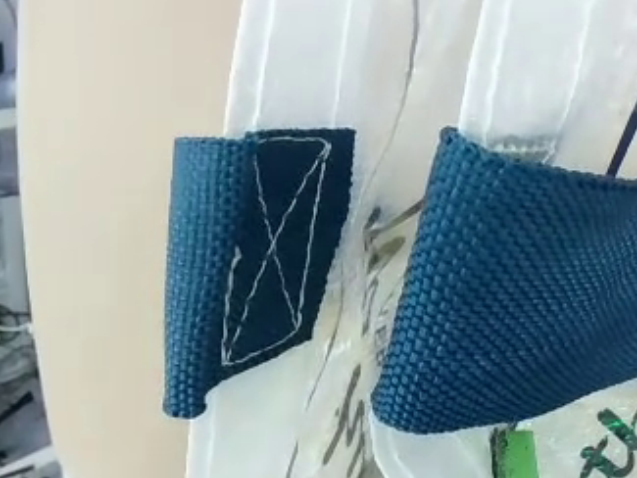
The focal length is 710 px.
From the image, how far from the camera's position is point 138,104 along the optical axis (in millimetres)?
537

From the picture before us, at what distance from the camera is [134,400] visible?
61.0cm

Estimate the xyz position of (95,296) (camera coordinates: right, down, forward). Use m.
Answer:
(-0.201, 0.048, 0.615)

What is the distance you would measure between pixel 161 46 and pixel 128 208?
0.134 m

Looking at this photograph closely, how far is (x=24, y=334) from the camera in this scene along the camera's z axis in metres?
2.306

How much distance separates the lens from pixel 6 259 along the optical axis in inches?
88.70

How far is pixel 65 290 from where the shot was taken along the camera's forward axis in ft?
2.121

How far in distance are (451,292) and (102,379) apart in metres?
0.603

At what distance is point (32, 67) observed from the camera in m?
0.626

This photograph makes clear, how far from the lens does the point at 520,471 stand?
11.1 cm

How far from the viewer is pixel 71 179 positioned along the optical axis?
610mm

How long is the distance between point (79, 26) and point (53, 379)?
1.147ft

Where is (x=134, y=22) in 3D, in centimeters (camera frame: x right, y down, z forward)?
(-14.7, -17.0, 53.0)

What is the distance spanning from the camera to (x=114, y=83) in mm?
553

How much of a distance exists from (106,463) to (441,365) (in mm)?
654

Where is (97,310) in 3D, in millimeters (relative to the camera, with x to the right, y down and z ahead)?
(-200, 60, 617)
